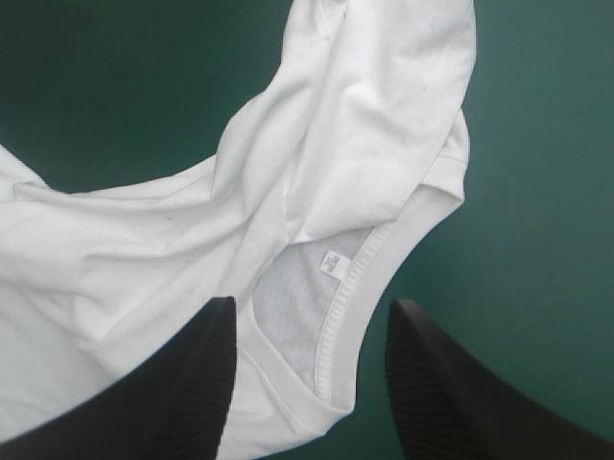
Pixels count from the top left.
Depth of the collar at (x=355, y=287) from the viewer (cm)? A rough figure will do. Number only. 29
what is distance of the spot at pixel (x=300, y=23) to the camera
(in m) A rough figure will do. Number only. 0.30
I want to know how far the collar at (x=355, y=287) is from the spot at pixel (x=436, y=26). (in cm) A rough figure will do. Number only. 17
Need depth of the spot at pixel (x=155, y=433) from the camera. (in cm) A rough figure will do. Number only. 6
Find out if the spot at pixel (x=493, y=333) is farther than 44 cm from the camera no
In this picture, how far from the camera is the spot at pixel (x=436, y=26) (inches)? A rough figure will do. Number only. 11
